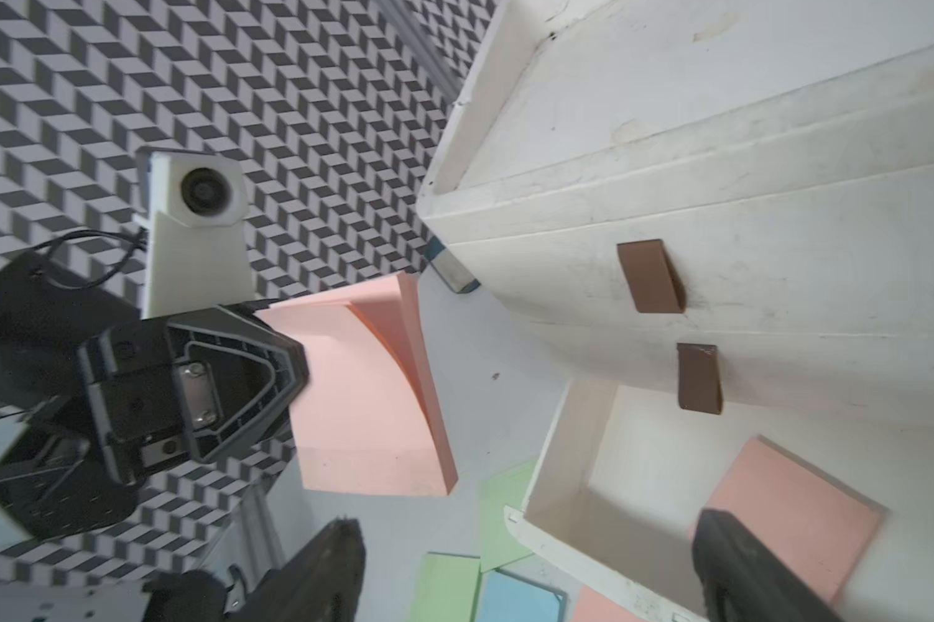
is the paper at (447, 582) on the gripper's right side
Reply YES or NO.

NO.

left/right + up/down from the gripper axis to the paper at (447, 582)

Left 4.5 cm / down 29.9 cm.

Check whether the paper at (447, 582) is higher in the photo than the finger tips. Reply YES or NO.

NO.

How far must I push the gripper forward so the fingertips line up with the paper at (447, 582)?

Approx. 16.2 cm.

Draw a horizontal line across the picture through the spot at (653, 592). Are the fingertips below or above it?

Above.

